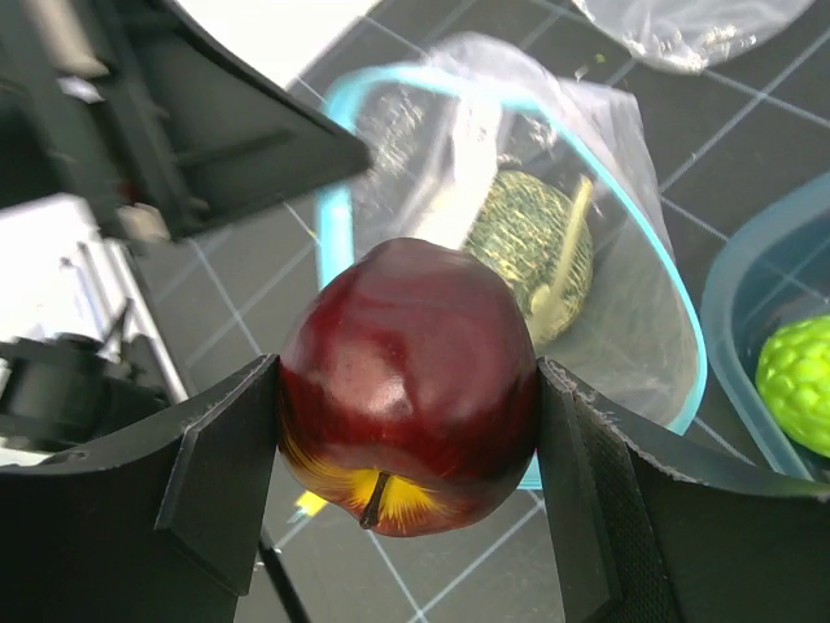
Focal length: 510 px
Width across the dark red apple, please. Roughly is fine. -> Roughly 7 centimetres.
